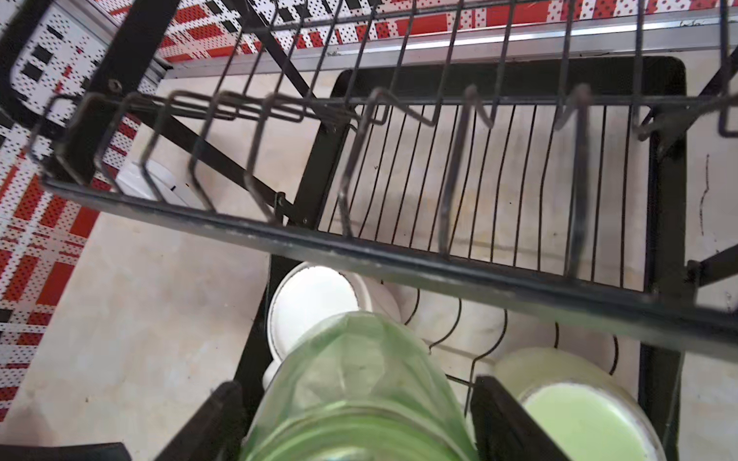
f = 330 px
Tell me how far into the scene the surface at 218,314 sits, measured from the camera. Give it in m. The camera sees the surface at 218,314 at a depth of 0.387 meters.
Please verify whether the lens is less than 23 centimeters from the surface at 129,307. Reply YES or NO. NO
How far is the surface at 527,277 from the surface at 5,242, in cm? The distance from the surface at 527,277 to the surface at 5,242 is 71.8 centimeters.
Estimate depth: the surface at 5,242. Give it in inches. The estimated depth of the surface at 5,242 from the camera is 18.9 inches.
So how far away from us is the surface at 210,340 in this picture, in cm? Measured from the camera, the surface at 210,340 is 38.0 centimeters away.
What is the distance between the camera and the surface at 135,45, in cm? The range from the camera to the surface at 135,45 is 15.2 centimeters.
